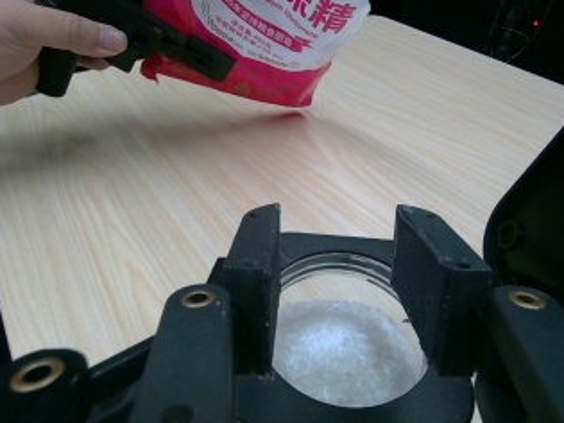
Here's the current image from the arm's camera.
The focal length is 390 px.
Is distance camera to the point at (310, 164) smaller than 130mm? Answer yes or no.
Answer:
No
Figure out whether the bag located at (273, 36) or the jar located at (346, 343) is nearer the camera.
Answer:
The jar, it seems.
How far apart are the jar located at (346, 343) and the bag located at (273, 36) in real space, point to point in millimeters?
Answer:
It's about 220mm.
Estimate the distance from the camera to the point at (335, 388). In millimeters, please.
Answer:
Close to 136mm.
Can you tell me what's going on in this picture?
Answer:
A black gripper is positioned around a clear round container of white crystals on a light wood-grain table, while a hand holds another black device against a red and white package with Chinese writing.
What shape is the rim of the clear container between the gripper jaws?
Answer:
The rim of the clear container is round.
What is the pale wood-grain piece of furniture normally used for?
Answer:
It is a table, normally used for putting things on while working or eating.
